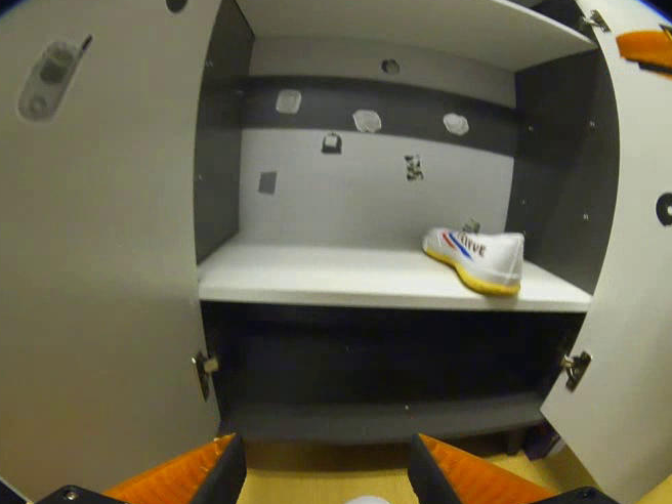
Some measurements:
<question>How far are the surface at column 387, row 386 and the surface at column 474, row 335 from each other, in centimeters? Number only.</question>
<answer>25.9</answer>
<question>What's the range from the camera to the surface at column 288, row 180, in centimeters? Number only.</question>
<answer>53.2</answer>
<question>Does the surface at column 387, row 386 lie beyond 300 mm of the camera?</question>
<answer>Yes</answer>
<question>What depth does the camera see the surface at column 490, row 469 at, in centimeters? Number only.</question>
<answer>8.7</answer>
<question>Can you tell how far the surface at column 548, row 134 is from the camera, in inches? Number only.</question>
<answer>17.2</answer>
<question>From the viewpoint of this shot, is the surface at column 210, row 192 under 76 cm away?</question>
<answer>Yes</answer>
